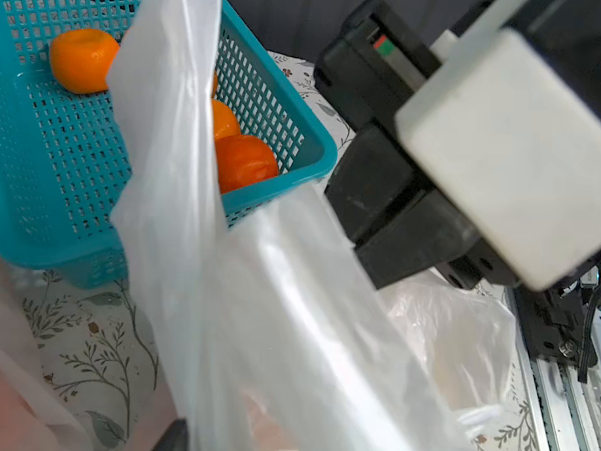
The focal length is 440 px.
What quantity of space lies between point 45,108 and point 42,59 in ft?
0.205

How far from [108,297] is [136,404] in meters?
0.086

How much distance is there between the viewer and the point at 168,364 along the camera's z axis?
0.095 meters

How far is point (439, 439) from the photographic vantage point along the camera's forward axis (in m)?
0.072

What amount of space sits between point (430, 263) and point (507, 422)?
1.116 feet

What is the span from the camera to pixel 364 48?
12.5 cm

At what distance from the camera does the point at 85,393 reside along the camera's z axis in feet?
1.089

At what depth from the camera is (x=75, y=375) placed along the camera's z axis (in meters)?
0.336

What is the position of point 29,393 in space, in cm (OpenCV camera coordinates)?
(-15.9, 9.1, 26.5)

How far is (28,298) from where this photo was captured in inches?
14.14

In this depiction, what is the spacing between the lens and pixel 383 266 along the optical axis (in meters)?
0.130

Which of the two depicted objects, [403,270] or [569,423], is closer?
[403,270]

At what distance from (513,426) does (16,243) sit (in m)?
0.407

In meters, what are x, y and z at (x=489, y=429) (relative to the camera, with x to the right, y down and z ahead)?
(0.160, 0.160, 0.386)

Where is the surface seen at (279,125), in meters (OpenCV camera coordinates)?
(-0.021, -0.094, 0.430)

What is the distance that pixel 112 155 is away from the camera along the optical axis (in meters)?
0.453

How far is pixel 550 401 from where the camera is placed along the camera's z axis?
41.5 centimetres

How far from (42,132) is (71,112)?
0.037 metres

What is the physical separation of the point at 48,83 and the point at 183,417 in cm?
50.7
